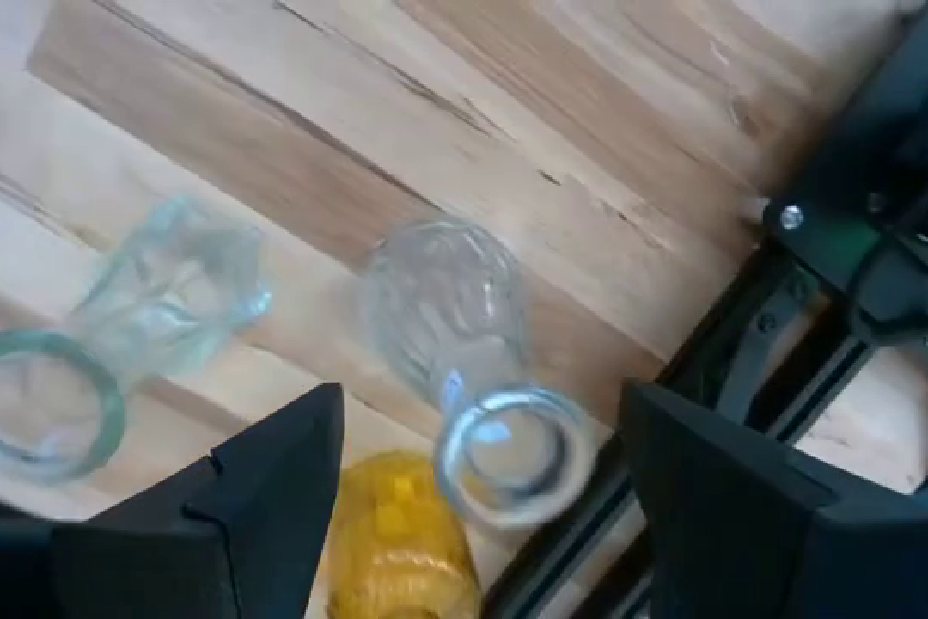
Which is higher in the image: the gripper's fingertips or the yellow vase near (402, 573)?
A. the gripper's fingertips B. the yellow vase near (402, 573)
A
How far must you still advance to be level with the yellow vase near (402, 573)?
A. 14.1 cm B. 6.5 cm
B
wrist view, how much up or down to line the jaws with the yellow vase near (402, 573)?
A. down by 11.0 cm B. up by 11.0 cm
A
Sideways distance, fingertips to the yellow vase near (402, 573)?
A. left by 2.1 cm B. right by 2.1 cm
A
